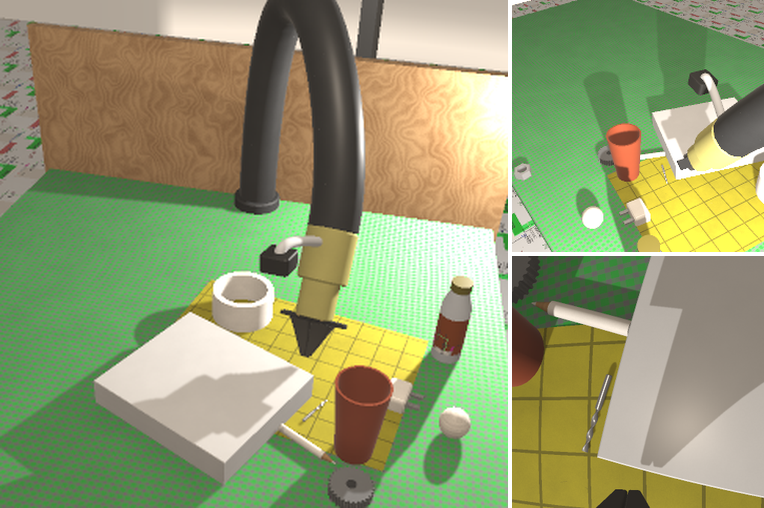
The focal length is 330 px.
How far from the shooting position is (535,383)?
0.732 ft

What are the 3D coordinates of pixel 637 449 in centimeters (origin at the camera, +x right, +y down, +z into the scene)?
(-0.1, 3.4, 16.1)

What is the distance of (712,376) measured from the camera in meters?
0.159

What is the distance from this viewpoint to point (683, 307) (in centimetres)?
16.7

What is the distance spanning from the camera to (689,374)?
0.161m

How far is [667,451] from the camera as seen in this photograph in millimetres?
158

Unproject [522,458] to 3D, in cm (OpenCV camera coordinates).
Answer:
(-8.3, 5.3, 21.7)

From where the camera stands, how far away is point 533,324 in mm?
232

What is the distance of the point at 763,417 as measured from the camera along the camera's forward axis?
150mm

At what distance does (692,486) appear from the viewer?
19.0cm

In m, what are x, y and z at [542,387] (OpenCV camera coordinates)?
(-0.067, 0.004, 0.221)

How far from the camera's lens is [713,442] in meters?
0.154
